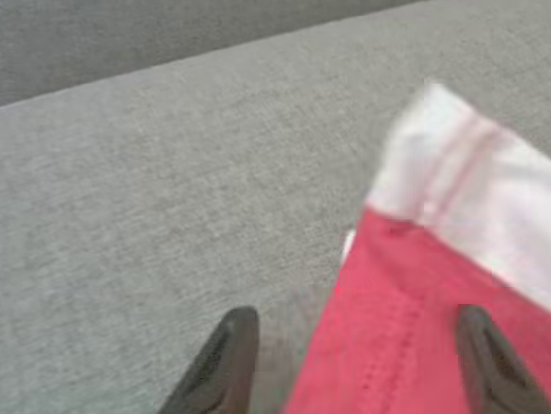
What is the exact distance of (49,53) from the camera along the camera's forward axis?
0.897 feet

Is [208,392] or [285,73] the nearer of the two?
[208,392]

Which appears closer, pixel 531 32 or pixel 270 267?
pixel 270 267

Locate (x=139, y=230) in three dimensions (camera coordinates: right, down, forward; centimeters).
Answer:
(-3.4, 0.6, 13.8)

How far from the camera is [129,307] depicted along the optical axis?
12.6 cm

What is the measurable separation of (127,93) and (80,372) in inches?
3.48

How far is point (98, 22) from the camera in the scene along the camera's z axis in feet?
0.90

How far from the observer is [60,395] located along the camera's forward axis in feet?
0.37

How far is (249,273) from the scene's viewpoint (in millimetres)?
129

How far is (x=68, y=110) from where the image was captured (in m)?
0.17

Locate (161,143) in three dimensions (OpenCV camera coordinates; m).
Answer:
(-0.031, -0.017, 0.156)

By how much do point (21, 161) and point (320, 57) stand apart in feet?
0.31

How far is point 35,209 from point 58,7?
157 mm

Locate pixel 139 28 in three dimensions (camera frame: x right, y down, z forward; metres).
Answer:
(-0.065, -0.087, 0.280)

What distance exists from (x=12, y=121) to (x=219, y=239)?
76mm

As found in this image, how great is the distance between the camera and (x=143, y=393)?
11.3 centimetres

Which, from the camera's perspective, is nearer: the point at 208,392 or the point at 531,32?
the point at 208,392

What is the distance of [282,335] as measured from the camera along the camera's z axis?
0.391ft

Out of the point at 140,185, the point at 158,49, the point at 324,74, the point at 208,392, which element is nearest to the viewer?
the point at 208,392

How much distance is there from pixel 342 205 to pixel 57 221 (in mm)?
73

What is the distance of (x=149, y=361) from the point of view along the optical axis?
11.7 cm

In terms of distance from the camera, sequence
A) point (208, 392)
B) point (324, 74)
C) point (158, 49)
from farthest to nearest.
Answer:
point (158, 49) → point (324, 74) → point (208, 392)
